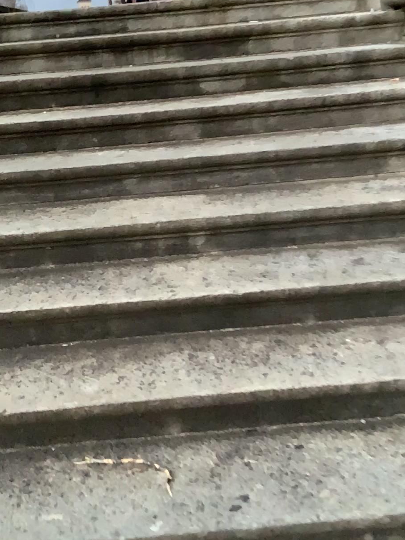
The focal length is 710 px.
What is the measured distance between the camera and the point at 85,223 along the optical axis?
240 centimetres

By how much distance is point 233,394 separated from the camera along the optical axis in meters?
1.83

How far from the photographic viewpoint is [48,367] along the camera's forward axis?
6.51 ft

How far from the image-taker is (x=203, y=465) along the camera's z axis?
5.73ft

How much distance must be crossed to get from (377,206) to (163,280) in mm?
767

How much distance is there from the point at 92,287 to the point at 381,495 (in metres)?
1.01

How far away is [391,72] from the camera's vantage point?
9.98ft

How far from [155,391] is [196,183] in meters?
0.94

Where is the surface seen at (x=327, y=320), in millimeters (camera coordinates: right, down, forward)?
(368, 149, 2110)

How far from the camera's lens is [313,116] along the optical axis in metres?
2.84

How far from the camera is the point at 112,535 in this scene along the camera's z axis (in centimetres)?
161

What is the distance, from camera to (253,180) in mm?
2528

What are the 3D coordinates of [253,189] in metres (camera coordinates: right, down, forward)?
(0.18, -0.28, 2.45)

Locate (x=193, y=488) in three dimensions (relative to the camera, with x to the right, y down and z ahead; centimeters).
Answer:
(-2, 50, 168)

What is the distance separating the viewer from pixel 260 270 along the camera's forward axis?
218cm

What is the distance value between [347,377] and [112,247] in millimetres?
946
